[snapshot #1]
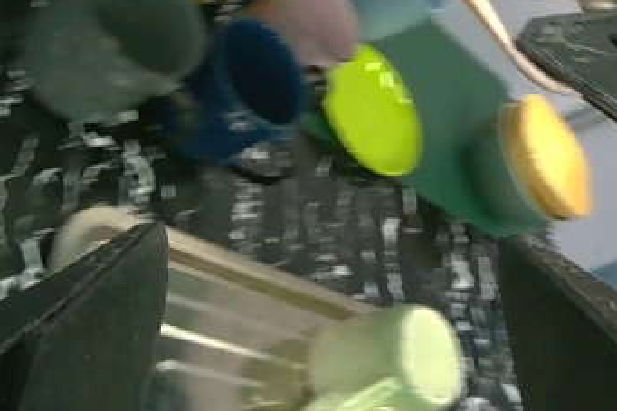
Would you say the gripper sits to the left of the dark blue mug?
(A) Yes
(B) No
(B)
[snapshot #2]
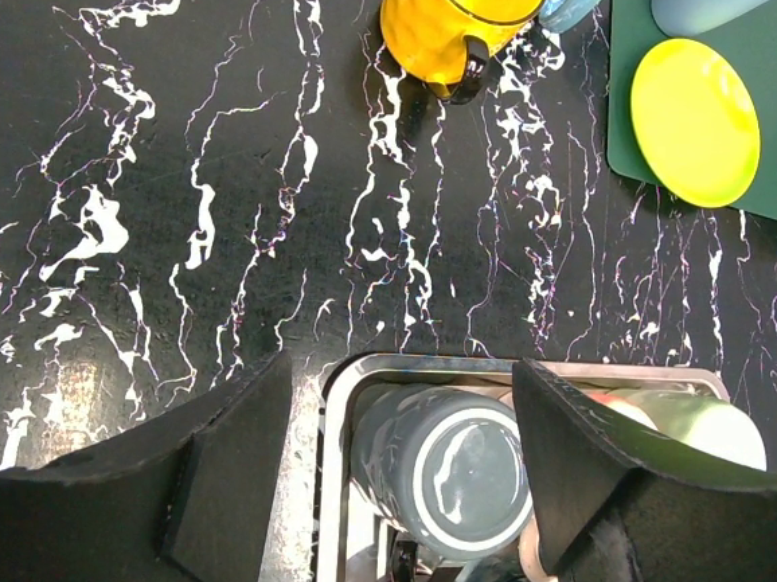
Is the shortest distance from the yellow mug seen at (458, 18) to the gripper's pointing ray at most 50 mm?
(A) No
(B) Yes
(B)
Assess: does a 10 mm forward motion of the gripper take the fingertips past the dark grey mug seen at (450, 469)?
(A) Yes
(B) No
(B)
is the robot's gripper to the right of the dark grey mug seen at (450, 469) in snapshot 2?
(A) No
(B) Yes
(A)
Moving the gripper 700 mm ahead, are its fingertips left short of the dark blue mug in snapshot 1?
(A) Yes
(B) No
(B)
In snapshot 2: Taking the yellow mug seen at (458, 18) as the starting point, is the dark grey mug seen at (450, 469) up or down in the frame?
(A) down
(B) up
(A)
